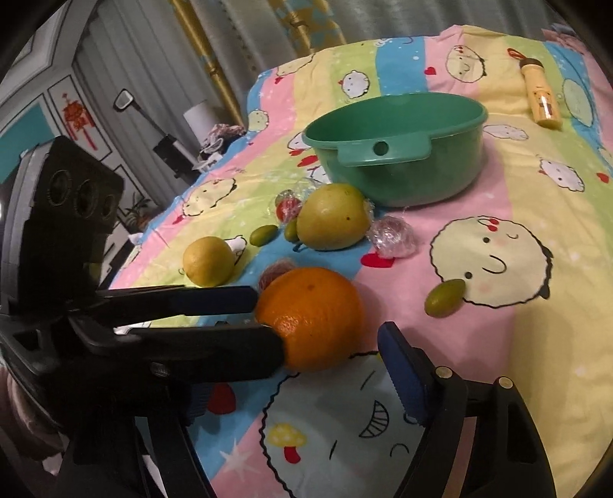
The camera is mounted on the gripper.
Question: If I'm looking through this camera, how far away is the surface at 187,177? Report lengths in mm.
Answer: 1323 millimeters

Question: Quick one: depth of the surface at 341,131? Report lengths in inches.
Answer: 11.3 inches

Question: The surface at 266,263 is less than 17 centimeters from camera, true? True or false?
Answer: false

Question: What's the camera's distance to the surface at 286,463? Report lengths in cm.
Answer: 9.6 centimeters

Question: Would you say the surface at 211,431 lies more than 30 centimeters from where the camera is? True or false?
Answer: false

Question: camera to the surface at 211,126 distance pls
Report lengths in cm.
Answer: 107.4 centimeters

